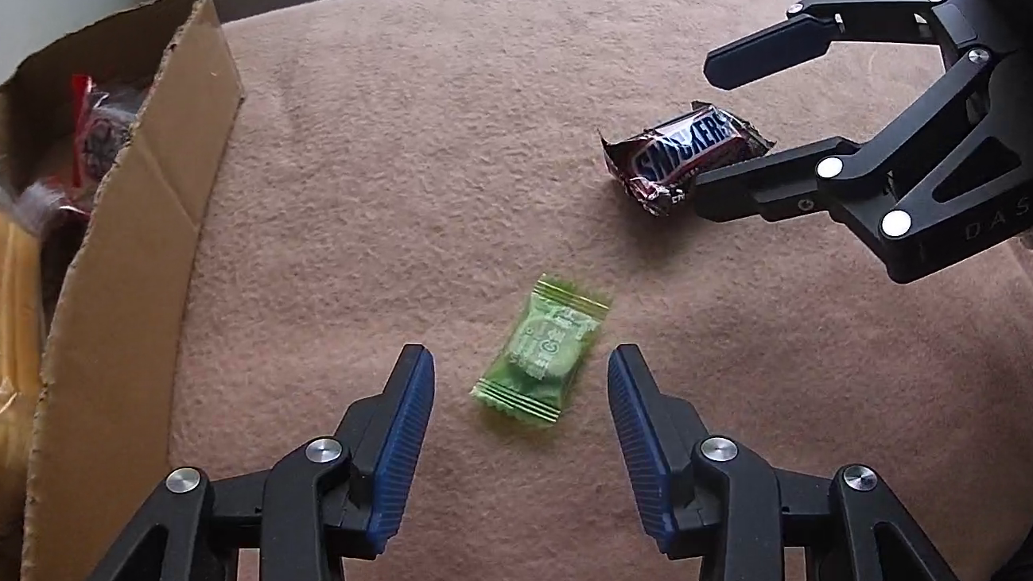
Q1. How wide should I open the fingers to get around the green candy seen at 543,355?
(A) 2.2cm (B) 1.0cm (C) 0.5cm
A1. A

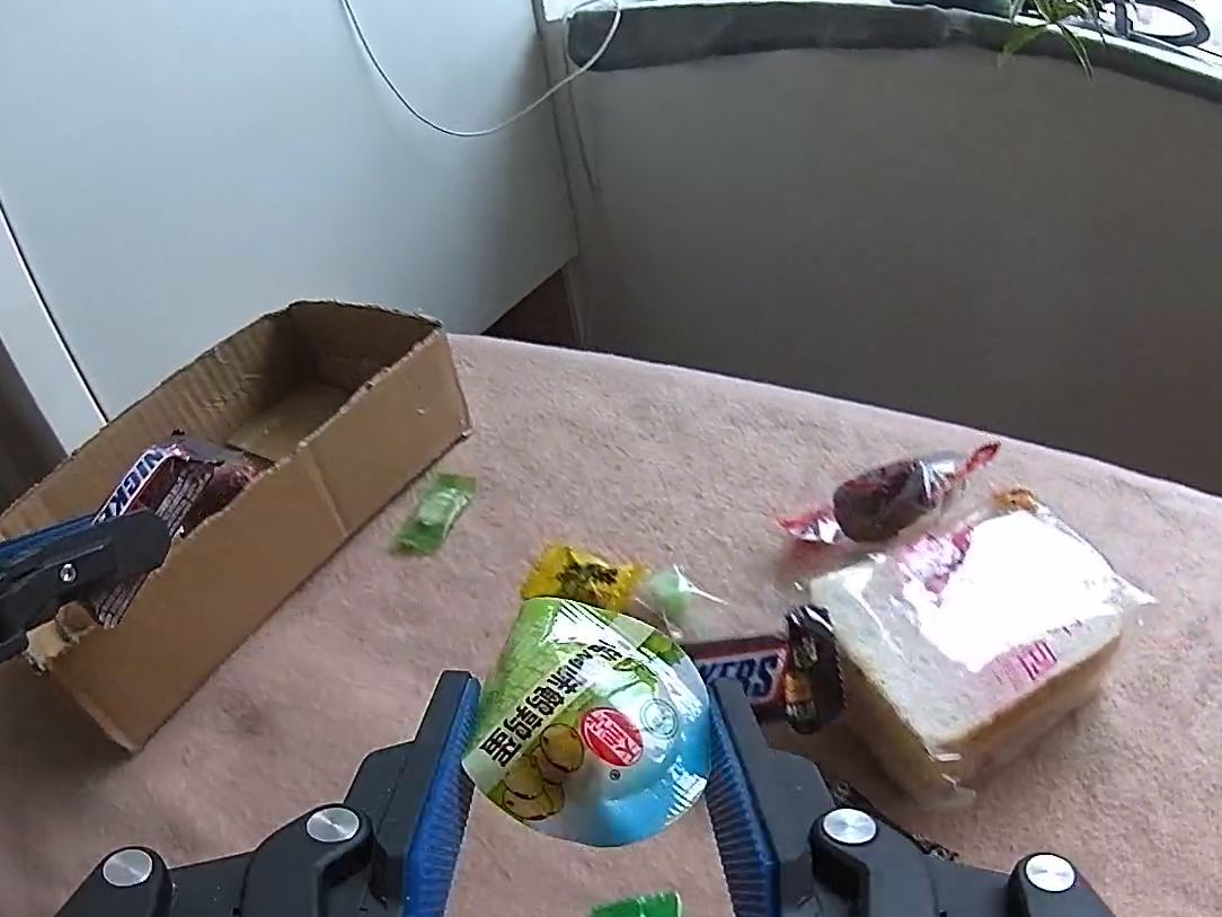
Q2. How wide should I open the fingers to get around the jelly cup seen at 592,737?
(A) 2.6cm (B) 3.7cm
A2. B

